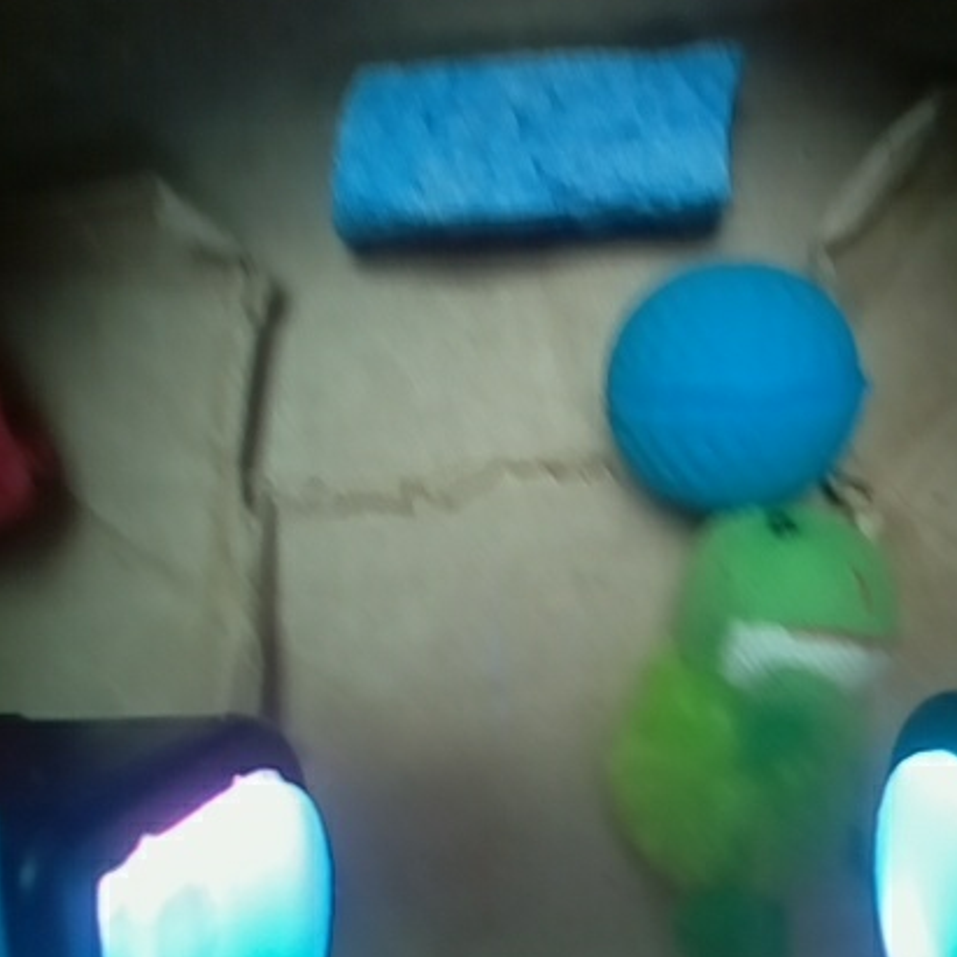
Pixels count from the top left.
- To get to the blue ball, what vertical direction in the photo does the green animal need to move in?
- Up.
- Horizontally in the image, is the flat blue sponge on the left or the right of the blue ball?
- Left.
- What camera-frame translation would place the flat blue sponge located at (534, 138) exactly where the green animal located at (762, 722) is (left/right, up/down, forward/back)? Answer in meters.
- 0.032 meters to the right, then 0.088 meters down, then 0.017 meters back.
- Is a gripper opening of 0.05 meters wide enough to fit around the flat blue sponge?
- Yep.
